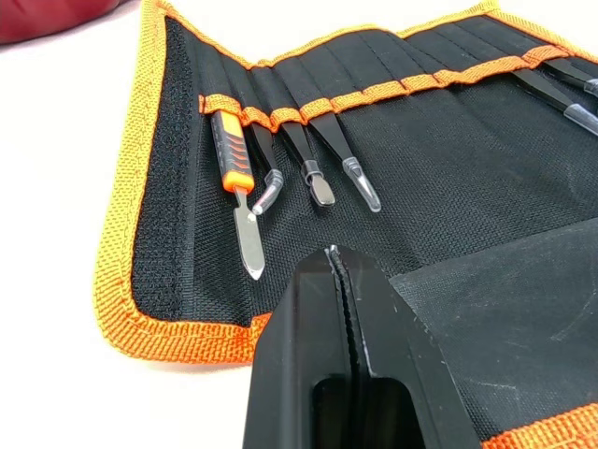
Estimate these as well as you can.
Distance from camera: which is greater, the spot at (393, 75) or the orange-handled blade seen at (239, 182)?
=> the spot at (393, 75)
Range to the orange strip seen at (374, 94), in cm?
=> 15.7 centimetres
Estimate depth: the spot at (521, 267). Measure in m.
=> 0.100 metres
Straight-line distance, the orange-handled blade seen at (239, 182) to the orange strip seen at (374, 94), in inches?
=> 3.0 inches
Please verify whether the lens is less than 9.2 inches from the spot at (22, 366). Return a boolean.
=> true
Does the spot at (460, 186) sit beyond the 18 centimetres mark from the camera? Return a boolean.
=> false
